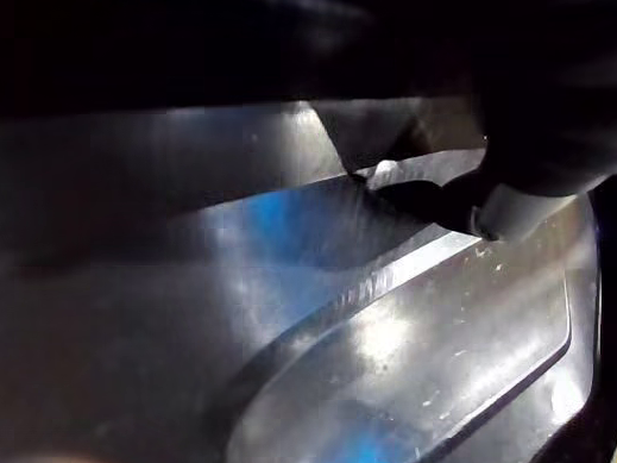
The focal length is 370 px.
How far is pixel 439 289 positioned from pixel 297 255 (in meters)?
0.055

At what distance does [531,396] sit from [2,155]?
0.620 feet

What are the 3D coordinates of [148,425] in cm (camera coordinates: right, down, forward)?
(-3.7, 4.5, 8.5)

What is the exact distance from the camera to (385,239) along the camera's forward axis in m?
0.116

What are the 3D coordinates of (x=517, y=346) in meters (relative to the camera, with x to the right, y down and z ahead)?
(0.087, 0.048, 0.147)

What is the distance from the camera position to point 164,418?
8.6 centimetres

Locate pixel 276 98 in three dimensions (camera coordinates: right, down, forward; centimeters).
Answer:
(-0.8, -3.3, 9.8)

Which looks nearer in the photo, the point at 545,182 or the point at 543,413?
the point at 545,182

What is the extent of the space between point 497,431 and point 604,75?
13.6cm

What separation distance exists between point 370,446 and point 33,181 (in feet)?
0.370

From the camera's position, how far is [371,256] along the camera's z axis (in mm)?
114

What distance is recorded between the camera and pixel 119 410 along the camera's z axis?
8.2 centimetres

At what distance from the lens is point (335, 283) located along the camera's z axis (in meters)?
0.109

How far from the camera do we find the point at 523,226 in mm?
85

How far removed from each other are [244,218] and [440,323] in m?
0.078

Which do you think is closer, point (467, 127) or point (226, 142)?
point (226, 142)

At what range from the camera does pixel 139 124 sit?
0.279 feet

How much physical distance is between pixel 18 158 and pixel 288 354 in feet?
0.242

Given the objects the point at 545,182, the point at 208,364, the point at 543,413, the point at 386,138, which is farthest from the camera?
the point at 543,413

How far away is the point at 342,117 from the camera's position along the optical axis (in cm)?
10.7

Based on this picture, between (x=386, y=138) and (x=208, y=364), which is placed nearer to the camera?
(x=208, y=364)

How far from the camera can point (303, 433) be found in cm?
10.3

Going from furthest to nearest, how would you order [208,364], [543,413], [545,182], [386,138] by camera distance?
[543,413]
[386,138]
[208,364]
[545,182]
